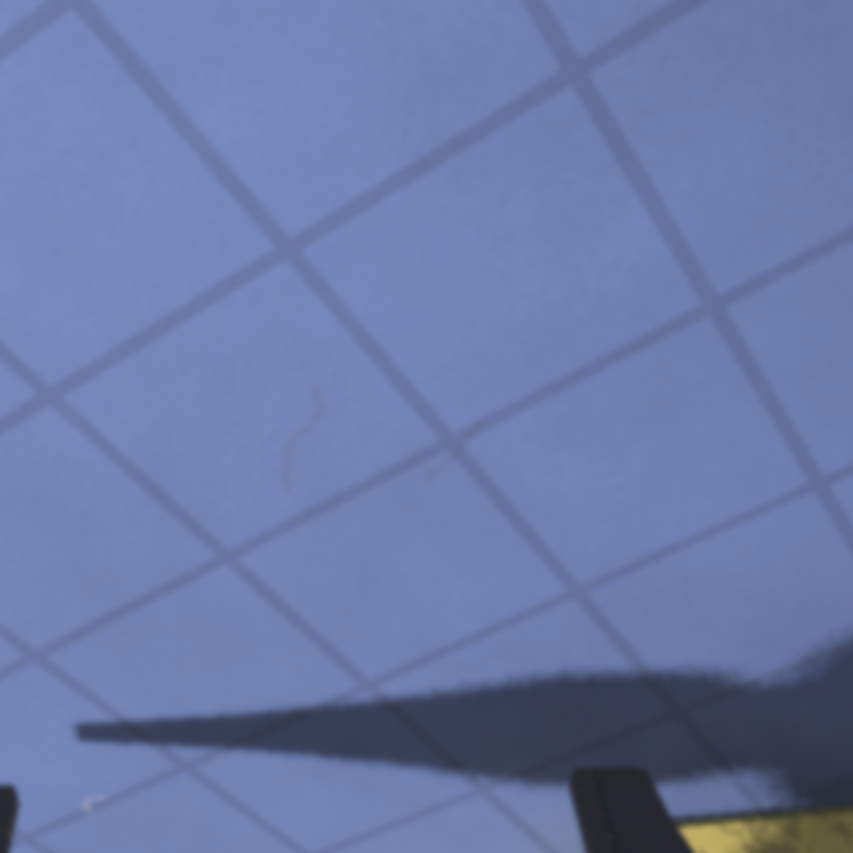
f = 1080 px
From the tips of the fingers, how far forward along the approach axis is point column 316, row 32, in cm?
Answer: 0.5 cm
What forward advance puts the fingertips level with point column 408, row 655, in cm?
Answer: 0.8 cm
am I lined up on point column 408, row 655 to within 3 cm
Answer: yes
Can you see if point column 836, row 802 is left of the fingertips?
Answer: no
Please tell me the depth of point column 836, row 802 as seen from the camera. In cm, please.
Answer: 15.0 cm
